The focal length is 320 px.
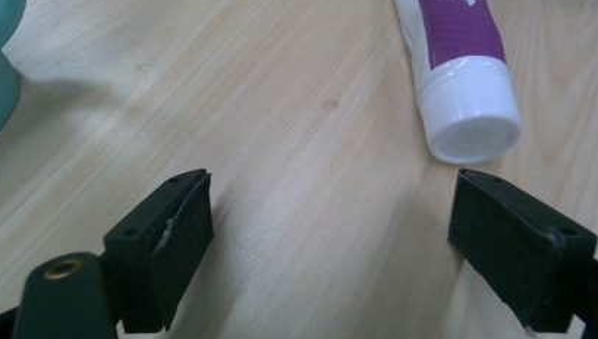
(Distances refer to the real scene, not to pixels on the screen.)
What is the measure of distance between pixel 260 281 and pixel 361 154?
0.056 m

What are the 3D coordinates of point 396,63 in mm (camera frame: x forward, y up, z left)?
(139, 46, -43)

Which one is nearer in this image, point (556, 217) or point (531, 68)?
point (556, 217)

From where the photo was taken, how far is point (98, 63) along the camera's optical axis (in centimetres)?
13.9

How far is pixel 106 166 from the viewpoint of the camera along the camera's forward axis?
11.5 cm

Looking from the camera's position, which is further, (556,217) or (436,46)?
(436,46)

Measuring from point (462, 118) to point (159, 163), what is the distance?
0.103 meters

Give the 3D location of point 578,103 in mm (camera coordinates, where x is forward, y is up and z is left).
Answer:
(128, 27, -114)

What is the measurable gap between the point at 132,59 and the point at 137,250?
114mm

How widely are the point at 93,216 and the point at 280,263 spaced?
65mm

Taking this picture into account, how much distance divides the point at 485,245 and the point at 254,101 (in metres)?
0.094

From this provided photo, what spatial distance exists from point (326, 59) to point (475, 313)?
4.33 inches

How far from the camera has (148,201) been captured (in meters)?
0.071

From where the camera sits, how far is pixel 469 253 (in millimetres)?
83

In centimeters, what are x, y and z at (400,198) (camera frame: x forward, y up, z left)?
(10.9, -1.0, -3.5)

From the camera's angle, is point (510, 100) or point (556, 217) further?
point (510, 100)

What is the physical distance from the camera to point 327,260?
0.324ft

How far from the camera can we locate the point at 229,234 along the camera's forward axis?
0.103 m

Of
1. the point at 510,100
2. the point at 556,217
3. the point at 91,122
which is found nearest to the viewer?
the point at 556,217

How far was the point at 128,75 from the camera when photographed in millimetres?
136

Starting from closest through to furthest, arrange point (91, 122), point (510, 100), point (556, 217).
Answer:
point (556, 217), point (510, 100), point (91, 122)

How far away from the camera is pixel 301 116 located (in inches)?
4.95

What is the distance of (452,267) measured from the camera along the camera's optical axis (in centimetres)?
9.7
